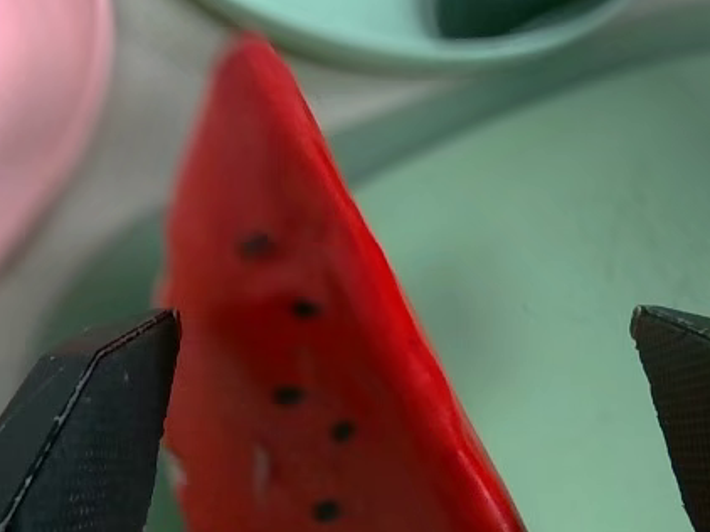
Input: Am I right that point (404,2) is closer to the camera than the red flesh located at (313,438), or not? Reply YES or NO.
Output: NO
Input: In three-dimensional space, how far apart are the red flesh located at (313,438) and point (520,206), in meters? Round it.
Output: approx 0.12 m
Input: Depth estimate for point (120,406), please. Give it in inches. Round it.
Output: Estimated at 3 in.
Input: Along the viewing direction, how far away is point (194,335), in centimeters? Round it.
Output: The depth is 11 cm.
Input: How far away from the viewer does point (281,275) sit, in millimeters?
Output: It's 98 mm away.
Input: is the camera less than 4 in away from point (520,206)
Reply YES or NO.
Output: NO
